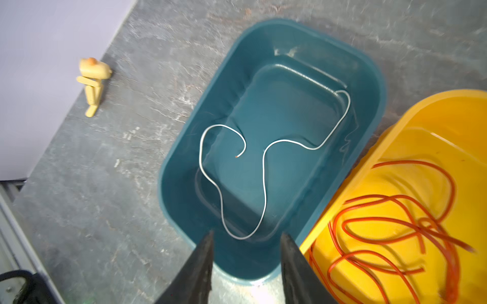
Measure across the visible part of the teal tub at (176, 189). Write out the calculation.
True size ≈ 16.5 cm
Edge pixels: (196, 105), (335, 191)
Apparent size = √((335 - 196)² + (191 - 105)²) = 163 px
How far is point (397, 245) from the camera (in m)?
0.19
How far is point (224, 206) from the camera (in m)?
0.24
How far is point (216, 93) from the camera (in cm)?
20.5
